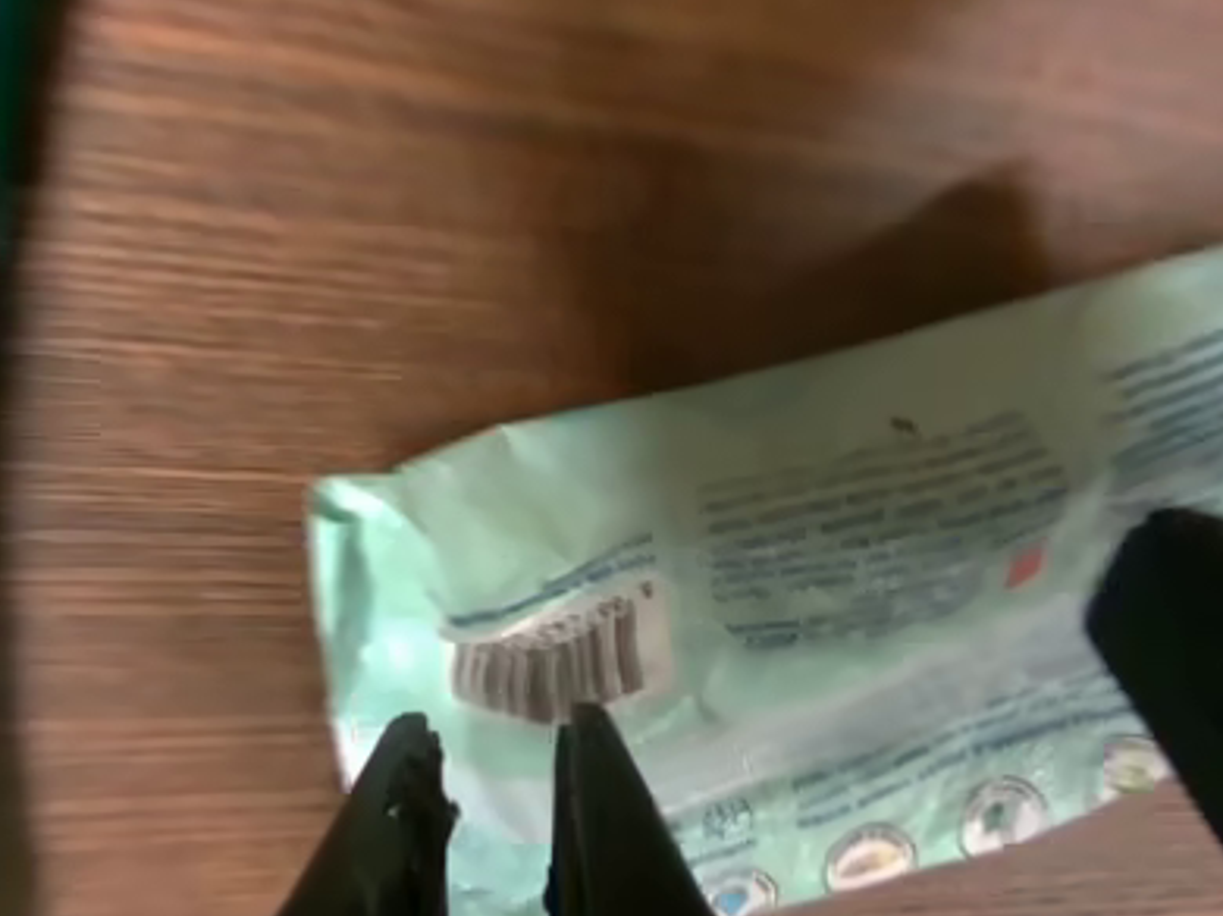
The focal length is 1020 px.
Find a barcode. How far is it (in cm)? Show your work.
Location: (569, 666)
Endpoints: (463, 698), (640, 642)
Span in the image = √((640 - 463)² + (698 - 642)²) = 186 px
Physical span ≈ 2.2 cm
Distance from the camera = focal length × physical span / span in the image = 1020 × 2.2 / 186 = 12.1 cm
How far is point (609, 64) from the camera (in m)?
0.117
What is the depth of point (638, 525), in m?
0.120
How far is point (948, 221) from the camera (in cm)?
13.5
